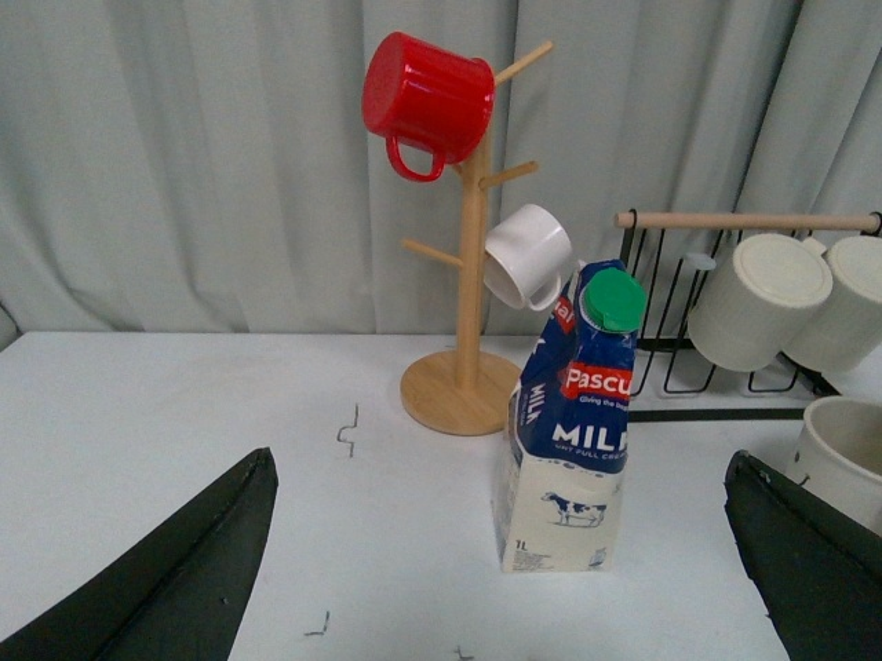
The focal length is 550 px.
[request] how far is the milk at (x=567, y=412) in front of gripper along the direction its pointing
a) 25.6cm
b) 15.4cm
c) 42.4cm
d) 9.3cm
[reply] b
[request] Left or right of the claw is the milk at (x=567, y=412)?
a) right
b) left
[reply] a
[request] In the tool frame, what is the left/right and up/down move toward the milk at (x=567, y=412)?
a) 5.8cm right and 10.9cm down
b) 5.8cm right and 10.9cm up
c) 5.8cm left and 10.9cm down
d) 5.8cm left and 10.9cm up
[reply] a
